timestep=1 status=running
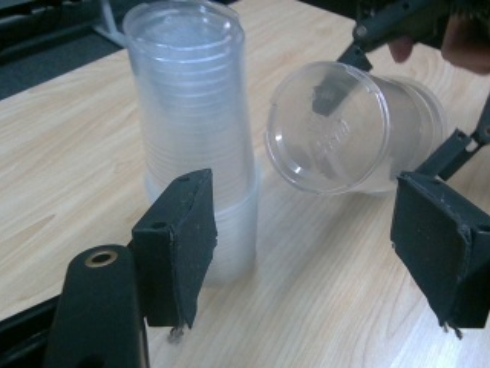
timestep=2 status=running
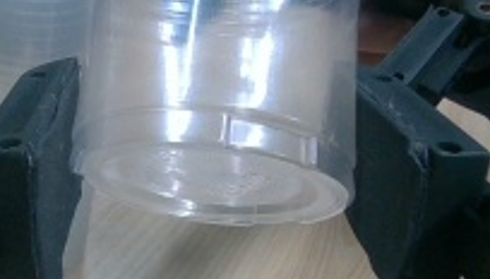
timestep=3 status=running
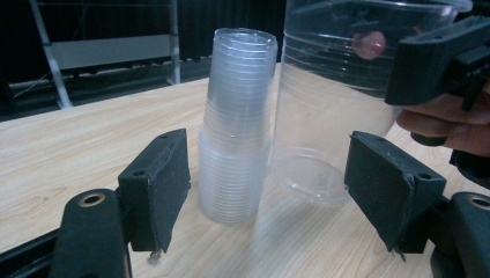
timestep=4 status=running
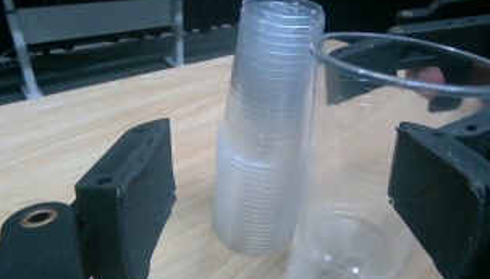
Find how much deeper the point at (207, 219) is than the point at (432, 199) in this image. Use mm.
228
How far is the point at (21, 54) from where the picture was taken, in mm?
1469
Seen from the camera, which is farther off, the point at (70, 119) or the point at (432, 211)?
point at (70, 119)
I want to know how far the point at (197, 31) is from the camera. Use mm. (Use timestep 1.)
136
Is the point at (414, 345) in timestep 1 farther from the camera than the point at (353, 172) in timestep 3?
yes
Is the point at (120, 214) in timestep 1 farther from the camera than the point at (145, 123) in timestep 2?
yes
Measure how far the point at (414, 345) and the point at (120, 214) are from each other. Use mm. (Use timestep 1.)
258
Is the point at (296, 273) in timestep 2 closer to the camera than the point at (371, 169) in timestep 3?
no
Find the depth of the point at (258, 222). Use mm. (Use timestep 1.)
298
